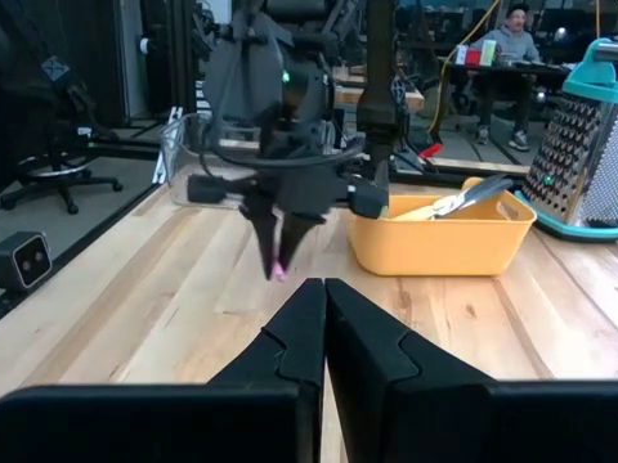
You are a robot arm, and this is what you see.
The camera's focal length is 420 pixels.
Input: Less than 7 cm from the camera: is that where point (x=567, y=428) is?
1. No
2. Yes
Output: 2.
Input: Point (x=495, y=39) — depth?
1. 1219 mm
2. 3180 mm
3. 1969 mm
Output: 2.
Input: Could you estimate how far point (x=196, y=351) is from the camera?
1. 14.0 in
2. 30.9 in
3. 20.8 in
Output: 1.
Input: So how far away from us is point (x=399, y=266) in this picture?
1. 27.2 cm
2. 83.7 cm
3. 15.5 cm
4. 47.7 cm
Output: 4.
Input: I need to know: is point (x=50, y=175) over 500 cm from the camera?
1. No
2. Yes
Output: 1.
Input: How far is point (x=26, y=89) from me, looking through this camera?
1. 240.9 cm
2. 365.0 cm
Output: 1.
